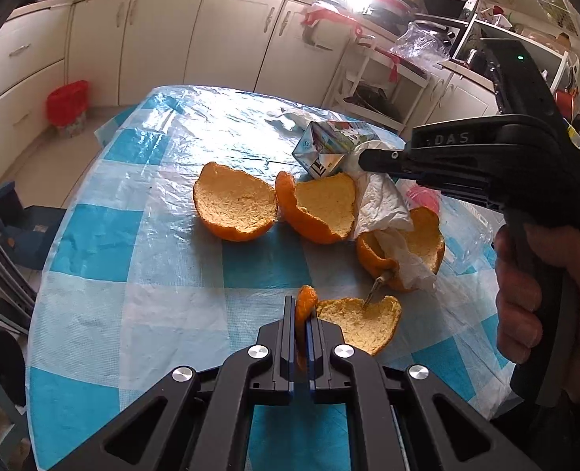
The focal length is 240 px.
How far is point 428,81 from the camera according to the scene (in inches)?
33.70

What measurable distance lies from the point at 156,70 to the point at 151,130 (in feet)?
3.530

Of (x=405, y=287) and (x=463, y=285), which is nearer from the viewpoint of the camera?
(x=405, y=287)

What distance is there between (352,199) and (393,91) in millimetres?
1295

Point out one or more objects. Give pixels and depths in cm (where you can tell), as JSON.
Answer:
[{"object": "blue-and-white checked cover", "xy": [147, 262], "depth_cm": 12.0}, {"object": "red bin", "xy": [68, 104]}, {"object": "blue stool", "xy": [24, 230]}]

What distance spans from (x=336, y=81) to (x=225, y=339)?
1274mm

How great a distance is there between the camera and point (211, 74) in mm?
946

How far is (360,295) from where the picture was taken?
15.3cm

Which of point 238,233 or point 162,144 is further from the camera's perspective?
point 162,144

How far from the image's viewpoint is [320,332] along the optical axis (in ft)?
0.299

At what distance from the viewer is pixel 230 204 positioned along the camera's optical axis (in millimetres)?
153

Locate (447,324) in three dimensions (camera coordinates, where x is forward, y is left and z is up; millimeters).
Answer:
(156, -126, -71)

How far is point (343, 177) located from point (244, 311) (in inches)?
5.13

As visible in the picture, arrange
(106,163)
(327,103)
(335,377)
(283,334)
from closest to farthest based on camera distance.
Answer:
(335,377)
(283,334)
(106,163)
(327,103)

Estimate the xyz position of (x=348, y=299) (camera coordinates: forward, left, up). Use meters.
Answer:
(0.128, -0.032, -0.035)

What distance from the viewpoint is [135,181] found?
15.6 centimetres

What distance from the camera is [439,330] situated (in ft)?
0.497

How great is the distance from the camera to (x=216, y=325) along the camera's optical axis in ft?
0.366
